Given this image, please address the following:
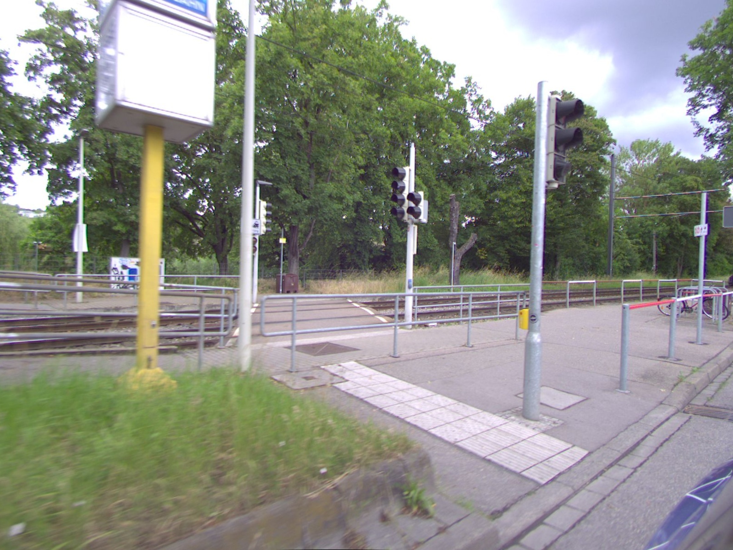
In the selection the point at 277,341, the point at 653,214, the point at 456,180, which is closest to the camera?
the point at 277,341

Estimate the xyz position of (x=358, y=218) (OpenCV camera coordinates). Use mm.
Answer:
(-552, -3598, 30045)

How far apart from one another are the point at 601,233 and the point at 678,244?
1486 centimetres

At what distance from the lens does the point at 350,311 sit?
43.4ft

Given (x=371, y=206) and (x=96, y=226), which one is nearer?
(x=96, y=226)

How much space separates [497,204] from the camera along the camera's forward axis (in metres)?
31.8

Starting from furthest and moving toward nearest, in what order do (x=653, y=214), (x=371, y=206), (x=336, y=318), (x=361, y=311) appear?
(x=653, y=214) → (x=371, y=206) → (x=361, y=311) → (x=336, y=318)

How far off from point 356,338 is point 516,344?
2.83 meters

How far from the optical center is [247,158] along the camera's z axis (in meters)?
5.27

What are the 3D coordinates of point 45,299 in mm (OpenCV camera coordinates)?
(-10883, 797, 14717)

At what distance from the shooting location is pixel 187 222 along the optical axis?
105ft

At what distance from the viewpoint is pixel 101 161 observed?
57.9ft

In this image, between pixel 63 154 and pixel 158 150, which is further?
pixel 63 154

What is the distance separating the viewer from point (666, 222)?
166 ft

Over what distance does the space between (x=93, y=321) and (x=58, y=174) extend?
27.1 ft

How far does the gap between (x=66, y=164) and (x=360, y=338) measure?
1658cm

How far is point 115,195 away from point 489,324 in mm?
15340

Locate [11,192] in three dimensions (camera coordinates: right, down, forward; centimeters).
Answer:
(-1372, -305, 1665)

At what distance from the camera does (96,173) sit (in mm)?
18138

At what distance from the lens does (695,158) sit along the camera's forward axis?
2188 inches

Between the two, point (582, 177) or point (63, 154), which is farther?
point (582, 177)

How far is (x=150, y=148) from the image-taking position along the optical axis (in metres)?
3.75

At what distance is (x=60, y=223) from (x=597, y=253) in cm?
4167
